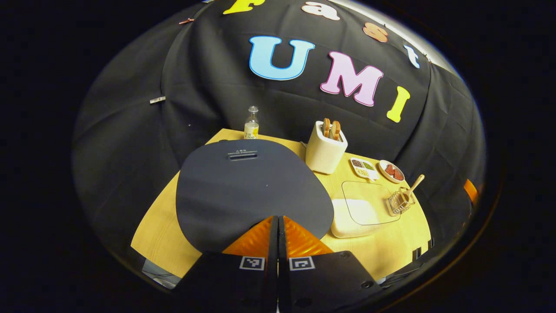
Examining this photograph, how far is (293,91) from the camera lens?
1.964 feet

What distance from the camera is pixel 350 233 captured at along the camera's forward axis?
0.27m

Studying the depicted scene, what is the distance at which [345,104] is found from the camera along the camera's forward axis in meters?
0.62

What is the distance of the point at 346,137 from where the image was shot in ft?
2.40

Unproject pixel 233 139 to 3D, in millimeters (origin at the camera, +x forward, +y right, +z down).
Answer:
(631, -211, -109)

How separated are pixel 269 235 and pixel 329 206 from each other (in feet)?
0.34

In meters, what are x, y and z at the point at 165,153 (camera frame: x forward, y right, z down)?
(0.647, -0.684, -0.041)

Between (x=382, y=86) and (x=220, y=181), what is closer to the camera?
(x=220, y=181)

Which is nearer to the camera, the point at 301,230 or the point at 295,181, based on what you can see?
the point at 301,230

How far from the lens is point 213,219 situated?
0.451 feet

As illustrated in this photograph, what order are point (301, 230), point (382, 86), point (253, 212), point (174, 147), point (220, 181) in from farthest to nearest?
point (174, 147) > point (382, 86) > point (220, 181) > point (253, 212) > point (301, 230)

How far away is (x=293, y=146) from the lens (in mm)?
668

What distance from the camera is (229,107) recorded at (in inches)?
25.05

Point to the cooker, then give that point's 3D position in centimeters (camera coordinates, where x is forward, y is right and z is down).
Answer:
[247, 191], at (17.5, -3.9, 4.8)

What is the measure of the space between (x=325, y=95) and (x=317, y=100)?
0.05 metres

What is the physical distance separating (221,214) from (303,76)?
27.19 inches

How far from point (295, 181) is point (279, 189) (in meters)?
0.03

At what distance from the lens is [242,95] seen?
604 millimetres
